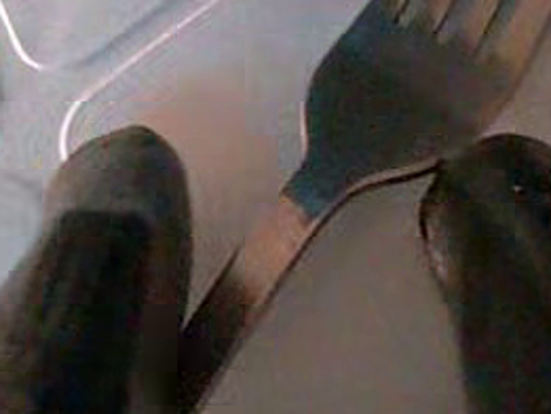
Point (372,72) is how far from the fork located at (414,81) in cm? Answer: roughly 0.6 centimeters
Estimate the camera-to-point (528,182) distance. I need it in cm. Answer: 8.5 centimeters or so.
